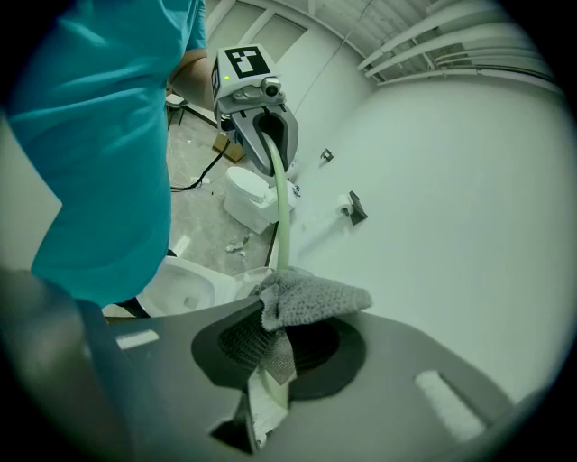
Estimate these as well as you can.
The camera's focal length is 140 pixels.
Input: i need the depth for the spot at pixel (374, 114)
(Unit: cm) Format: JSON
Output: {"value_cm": 115.2}
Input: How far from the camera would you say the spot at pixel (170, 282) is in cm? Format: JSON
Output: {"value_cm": 62.9}
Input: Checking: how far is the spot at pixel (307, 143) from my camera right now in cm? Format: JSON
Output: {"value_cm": 235.8}
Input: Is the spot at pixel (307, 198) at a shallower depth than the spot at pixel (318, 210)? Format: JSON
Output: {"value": false}
